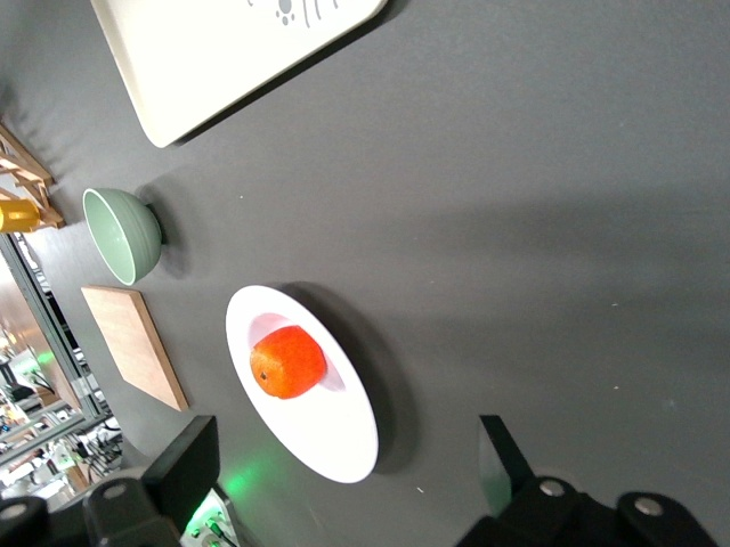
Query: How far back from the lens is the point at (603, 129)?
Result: Depth: 20.8 cm.
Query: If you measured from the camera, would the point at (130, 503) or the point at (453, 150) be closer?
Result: It looks like the point at (130, 503) is nearer.
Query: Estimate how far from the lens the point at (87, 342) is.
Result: Looks like 124.9 cm.
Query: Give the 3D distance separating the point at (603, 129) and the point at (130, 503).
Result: Looks like 23.2 cm.
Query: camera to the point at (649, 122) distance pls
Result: Somewhere near 19.5 cm.
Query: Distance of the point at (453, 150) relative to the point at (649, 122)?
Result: roughly 10.2 cm
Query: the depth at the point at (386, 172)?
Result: 30.5 cm or so.
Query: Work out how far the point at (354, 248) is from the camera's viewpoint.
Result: The camera is 35.6 cm from the point at (354, 248).
